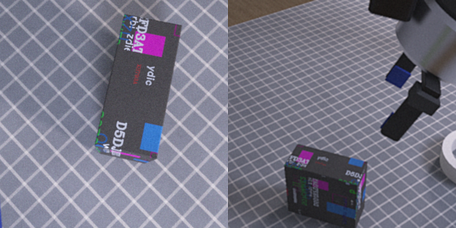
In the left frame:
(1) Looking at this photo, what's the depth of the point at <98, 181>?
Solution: roughly 27.3 centimeters
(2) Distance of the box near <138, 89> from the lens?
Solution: roughly 20.3 centimeters
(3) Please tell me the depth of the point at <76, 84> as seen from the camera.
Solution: roughly 28.8 centimeters
